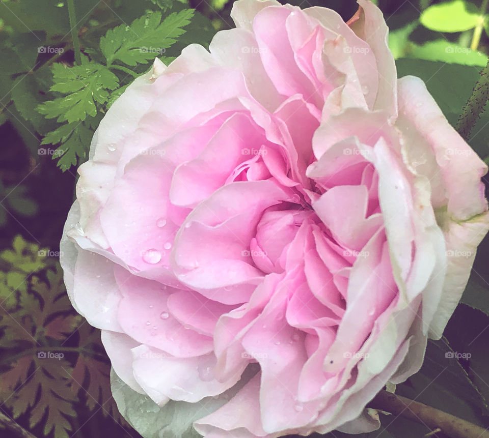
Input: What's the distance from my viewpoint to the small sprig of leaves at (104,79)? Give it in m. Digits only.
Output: 0.165
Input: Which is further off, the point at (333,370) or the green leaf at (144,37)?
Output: green leaf at (144,37)
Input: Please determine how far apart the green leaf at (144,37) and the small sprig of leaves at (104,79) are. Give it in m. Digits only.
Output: 0.013
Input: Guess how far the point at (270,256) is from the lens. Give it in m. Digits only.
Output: 0.137
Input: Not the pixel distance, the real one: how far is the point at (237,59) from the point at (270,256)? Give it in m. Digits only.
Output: 0.037
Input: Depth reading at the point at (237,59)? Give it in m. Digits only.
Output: 0.139
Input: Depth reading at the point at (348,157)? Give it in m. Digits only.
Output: 0.124
